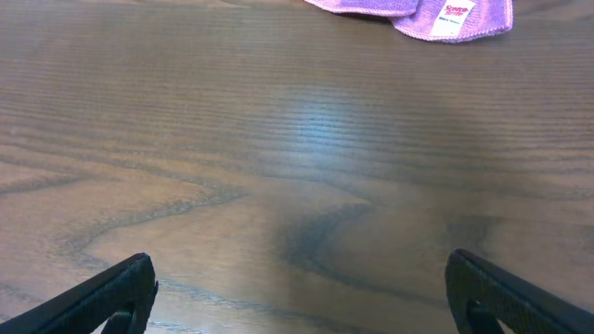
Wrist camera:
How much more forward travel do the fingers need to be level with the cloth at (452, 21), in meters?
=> 0.198
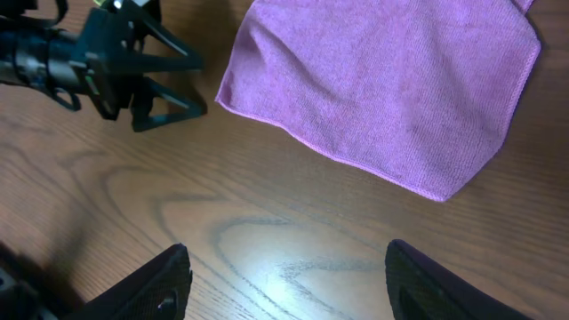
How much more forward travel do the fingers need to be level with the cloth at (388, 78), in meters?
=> 0.206
